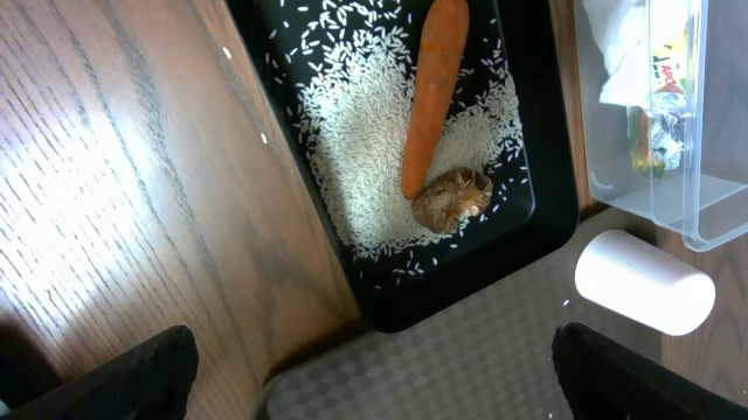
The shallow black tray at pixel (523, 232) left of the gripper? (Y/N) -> N.
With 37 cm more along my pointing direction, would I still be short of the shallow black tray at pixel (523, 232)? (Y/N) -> N.
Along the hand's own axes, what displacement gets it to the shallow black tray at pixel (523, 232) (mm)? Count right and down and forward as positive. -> 127, 89, 217
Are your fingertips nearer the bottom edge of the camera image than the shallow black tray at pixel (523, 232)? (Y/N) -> Y.
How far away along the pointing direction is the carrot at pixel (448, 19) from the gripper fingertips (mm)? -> 192
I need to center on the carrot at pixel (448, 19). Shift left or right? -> right
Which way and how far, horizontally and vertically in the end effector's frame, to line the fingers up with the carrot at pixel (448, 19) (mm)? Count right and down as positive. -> 44, -76
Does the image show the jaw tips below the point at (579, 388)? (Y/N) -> N.
